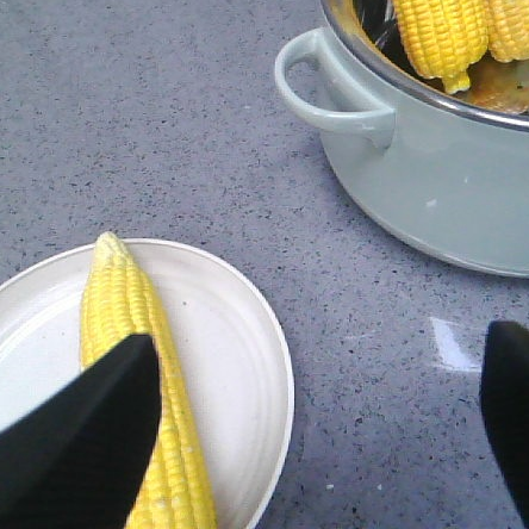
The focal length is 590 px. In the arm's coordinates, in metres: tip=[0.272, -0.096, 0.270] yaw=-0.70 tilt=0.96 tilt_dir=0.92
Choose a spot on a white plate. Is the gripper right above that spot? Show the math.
White plate: pixel (17, 343)
Going straight down, the gripper lands at: (336, 510)
Gap right in the image ≈ -0.178 m
Gap up in the image ≈ 0.085 m
Image right, in the arm's axes = (cos(yaw), sin(yaw)) = (cos(-0.70), sin(-0.70)) = (0.765, -0.644)
Image up, in the arm's axes = (-sin(yaw), cos(yaw)) = (0.644, 0.765)
Move = gap right · image right + gap up · image up = -0.178 · (0.765, -0.644) + 0.085 · (0.644, 0.765) = (-0.081, 0.180) m
Target = tip + move = (0.272, -0.096) + (-0.081, 0.180) = (0.191, 0.084) m
Length of the move = √((-0.081)² + 0.180²) = 0.197 m
Lined up (within 0.02 m)? 0.197 ≥ 0.02, so no
